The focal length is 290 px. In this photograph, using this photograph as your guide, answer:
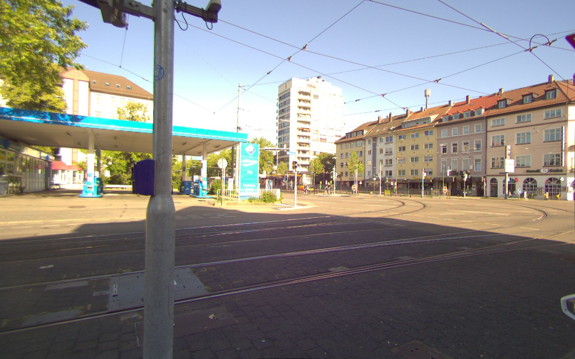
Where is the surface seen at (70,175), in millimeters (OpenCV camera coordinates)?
(-33714, -978, 45356)

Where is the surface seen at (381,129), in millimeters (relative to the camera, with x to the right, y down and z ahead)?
(23885, -13001, 76496)

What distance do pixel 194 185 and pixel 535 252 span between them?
24887mm

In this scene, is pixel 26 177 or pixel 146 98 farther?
pixel 26 177

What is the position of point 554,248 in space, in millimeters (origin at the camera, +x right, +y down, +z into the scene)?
(5908, 1425, 6583)

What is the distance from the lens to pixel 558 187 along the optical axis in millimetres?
45604

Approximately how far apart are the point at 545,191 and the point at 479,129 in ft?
48.1

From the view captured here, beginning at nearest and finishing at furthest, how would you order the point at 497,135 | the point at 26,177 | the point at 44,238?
1. the point at 44,238
2. the point at 26,177
3. the point at 497,135

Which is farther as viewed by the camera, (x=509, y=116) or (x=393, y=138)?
(x=393, y=138)

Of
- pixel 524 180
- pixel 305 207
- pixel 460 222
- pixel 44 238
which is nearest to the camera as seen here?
pixel 44 238

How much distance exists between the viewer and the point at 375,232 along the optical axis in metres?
7.95

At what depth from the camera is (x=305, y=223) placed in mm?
9694

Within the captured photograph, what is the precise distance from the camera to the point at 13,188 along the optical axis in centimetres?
2099

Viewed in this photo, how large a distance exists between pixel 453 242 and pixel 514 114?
189ft

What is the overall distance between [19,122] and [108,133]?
511cm

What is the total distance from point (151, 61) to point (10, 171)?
2712cm

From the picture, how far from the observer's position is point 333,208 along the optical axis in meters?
15.8

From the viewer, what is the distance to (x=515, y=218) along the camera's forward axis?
478 inches

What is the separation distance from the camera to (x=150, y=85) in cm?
157

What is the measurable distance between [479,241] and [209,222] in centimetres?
783

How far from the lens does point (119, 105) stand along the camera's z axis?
55701 mm

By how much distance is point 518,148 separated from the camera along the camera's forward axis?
1980 inches

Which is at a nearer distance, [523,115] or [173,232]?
[173,232]
